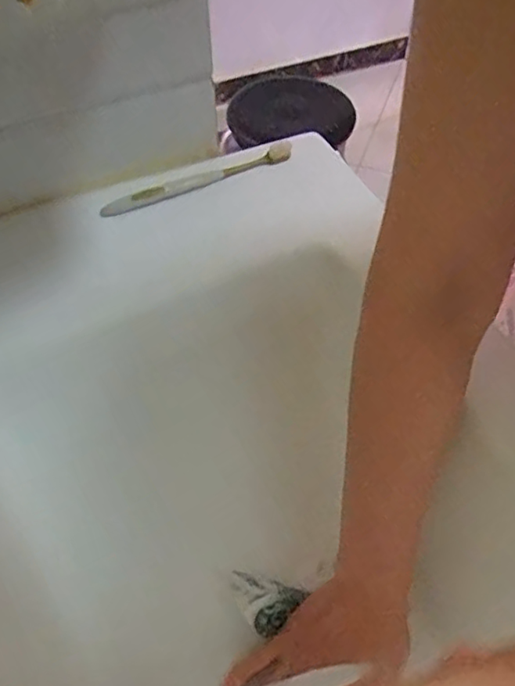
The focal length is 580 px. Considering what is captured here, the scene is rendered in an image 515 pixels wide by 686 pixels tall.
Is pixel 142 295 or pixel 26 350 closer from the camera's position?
pixel 26 350

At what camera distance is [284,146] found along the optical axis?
542 mm

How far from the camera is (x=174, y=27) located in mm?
416

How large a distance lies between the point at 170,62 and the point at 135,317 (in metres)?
0.20

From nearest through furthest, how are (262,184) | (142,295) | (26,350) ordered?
(26,350), (142,295), (262,184)

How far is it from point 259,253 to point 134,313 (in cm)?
11.6

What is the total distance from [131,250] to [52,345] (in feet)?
0.33

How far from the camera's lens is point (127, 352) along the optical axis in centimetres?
46.3

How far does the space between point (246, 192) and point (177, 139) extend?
8.1 centimetres

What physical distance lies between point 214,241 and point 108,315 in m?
0.11

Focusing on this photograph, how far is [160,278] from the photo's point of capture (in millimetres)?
472

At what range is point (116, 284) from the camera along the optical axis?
0.46m

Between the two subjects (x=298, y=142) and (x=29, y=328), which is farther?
(x=298, y=142)

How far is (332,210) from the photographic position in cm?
50.5

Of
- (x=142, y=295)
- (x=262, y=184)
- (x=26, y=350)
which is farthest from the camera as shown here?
(x=262, y=184)

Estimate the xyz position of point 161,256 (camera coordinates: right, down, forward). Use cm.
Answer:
(-7.9, -7.1, 47.7)

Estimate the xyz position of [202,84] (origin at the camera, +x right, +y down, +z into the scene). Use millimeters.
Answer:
(-47, -222, 491)

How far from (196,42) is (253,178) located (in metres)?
0.12

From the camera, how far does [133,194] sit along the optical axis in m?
0.49

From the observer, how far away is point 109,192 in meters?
0.50

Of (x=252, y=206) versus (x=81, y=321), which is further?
(x=252, y=206)

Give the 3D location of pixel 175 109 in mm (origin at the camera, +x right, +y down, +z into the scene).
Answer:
(-70, -201, 493)

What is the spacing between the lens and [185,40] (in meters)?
0.44
